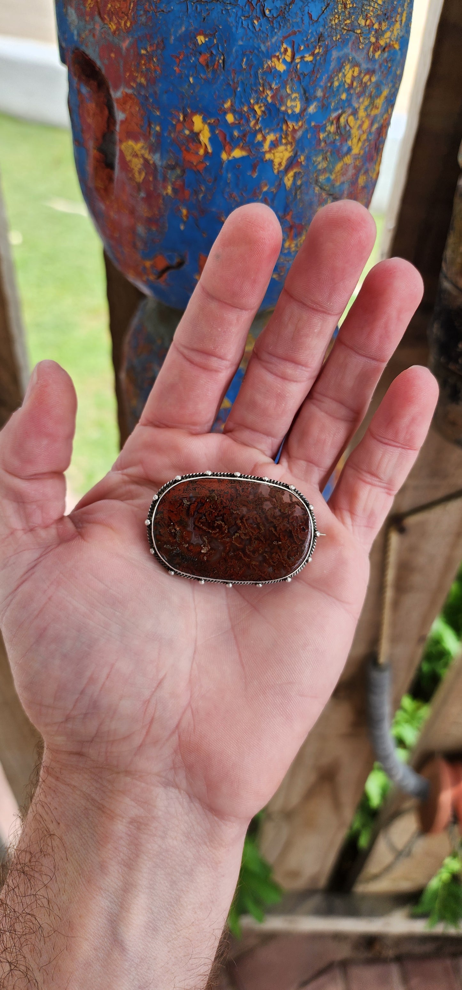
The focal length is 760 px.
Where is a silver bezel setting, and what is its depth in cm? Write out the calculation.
Pixel: (231, 477)
Opposite edges: (145, 521), (317, 533)
Apparent span = sqrt((317 - 145)**2 + (533 - 521)**2) = 172 px
Actual span ~ 5.6 cm
Depth = focal length * actual span / apparent span = 760 * 5.6 / 172 = 24.7 cm
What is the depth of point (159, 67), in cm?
18.8
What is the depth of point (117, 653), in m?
0.233
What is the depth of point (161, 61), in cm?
18.7
